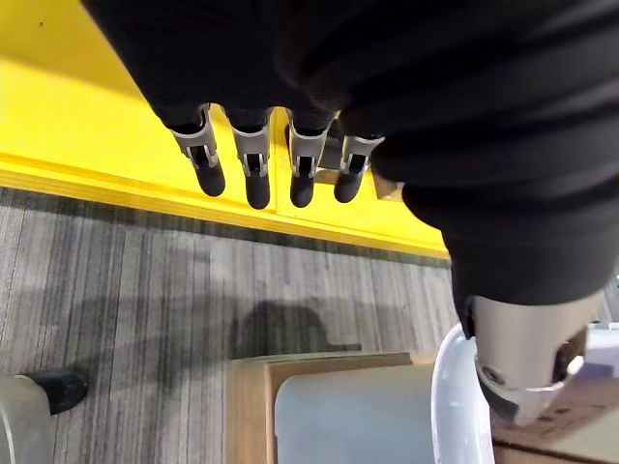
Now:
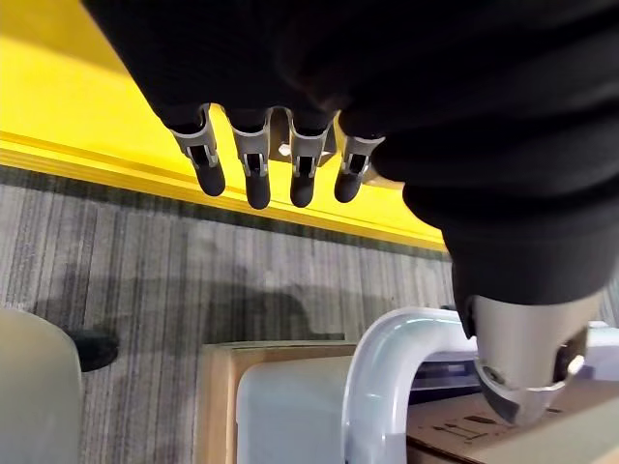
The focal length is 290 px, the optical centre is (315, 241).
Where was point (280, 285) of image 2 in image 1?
[298, 298]
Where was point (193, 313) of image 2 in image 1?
[218, 329]
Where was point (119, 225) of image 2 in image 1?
[145, 246]
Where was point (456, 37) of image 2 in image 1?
on the gripper
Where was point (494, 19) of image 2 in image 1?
on the gripper
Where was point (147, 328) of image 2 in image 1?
[175, 345]
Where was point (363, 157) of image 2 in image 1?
on the gripper
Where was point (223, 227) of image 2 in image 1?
[242, 244]
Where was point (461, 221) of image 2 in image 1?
on the gripper
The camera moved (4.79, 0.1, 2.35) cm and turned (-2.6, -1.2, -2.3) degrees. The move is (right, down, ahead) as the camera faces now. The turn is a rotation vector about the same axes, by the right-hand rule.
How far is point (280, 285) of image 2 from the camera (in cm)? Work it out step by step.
In image 1: (298, 298)
Lens distortion: small
Corrected for the turn = (298, 298) rotated by (2.6, 1.2, 2.3) degrees = (302, 284)
Parallax in x = 302 - 280 = 22 px
Pixels from centre = 302 - 315 = -13 px
Depth = (focal length * move right - pixels from centre * move ahead) / parallax = (290 * 4.79 - (-13) * 2.35) / 22 = (1389.1 - (-30.55)) / 22 = 1419.65 / 22 = 64.5 cm
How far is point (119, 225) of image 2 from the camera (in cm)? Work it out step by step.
In image 1: (145, 246)
Lens distortion: small
Corrected for the turn = (145, 246) rotated by (2.6, 1.2, 2.3) degrees = (153, 226)
Parallax in x = 153 - 119 = 34 px
Pixels from centre = 153 - 315 = -162 px
Depth = (focal length * move right - pixels from centre * move ahead) / parallax = (290 * 4.79 - (-162) * 2.35) / 34 = (1389.1 - (-380.7)) / 34 = 1769.8 / 34 = 52.1 cm
